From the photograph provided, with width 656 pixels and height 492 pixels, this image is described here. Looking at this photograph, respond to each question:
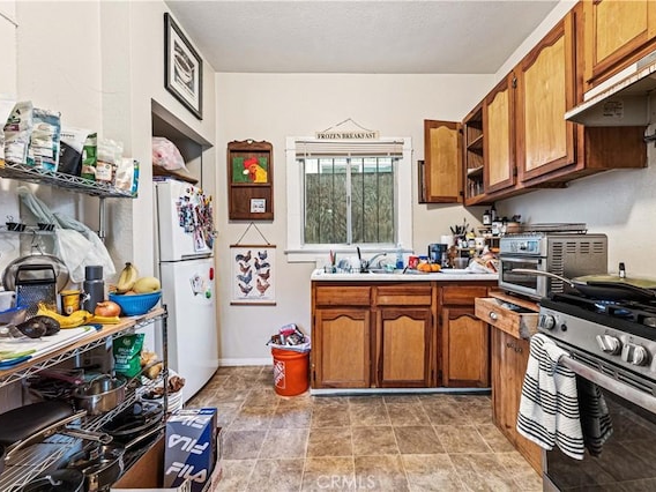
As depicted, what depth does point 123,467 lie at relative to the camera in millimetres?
1242

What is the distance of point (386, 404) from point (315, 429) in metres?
0.58

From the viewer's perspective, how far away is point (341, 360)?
242 cm

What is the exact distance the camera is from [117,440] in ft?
4.53

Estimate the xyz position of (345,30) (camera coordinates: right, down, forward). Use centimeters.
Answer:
(14, -160, 239)

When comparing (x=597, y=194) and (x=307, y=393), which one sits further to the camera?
(x=307, y=393)

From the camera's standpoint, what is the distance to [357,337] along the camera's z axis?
241cm

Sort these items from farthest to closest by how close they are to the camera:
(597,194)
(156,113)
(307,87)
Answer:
(307,87) → (156,113) → (597,194)

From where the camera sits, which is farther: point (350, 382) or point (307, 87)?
point (307, 87)

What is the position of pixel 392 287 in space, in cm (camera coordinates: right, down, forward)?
(48, 31, 240)

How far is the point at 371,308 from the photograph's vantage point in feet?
7.91

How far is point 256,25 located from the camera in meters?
2.36

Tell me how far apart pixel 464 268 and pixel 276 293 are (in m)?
1.73

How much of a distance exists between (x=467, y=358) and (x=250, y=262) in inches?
80.1

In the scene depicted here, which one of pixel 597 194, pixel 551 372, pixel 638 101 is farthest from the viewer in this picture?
pixel 597 194

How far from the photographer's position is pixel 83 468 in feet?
3.82

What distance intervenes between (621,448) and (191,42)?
10.9 ft

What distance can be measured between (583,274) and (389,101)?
7.40ft

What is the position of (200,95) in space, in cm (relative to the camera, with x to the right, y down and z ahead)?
(-104, -123, 266)

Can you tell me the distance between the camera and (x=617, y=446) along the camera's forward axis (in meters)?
0.96

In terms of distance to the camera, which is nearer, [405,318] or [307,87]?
[405,318]

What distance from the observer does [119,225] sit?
69.9 inches

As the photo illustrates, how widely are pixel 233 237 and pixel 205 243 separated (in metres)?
0.54
